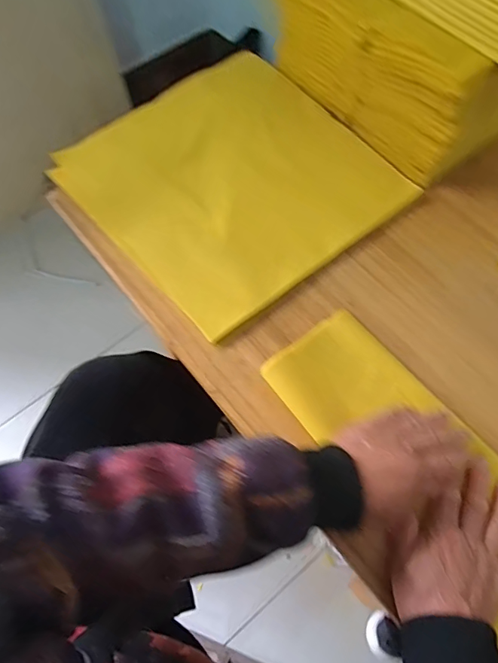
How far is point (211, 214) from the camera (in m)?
0.51
